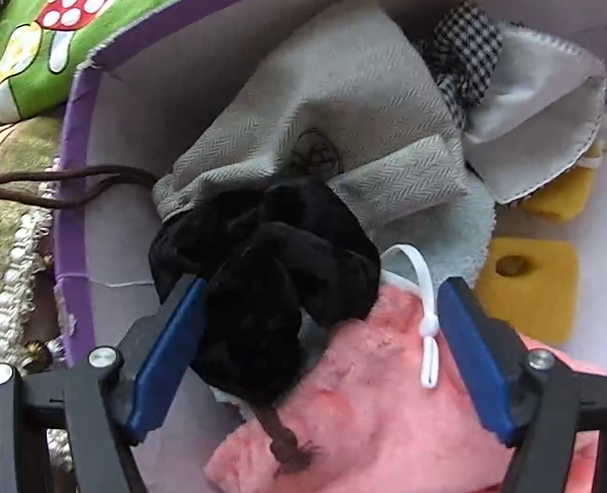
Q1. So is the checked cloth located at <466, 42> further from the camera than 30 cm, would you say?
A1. no

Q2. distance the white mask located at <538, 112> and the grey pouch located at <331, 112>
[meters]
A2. 0.089 m

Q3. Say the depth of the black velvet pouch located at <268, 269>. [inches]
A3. 4.7 in

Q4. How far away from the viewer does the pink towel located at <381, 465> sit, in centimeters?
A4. 12.3 cm

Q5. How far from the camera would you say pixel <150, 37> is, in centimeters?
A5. 12.4 cm

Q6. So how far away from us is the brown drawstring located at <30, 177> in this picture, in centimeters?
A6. 12.5 cm

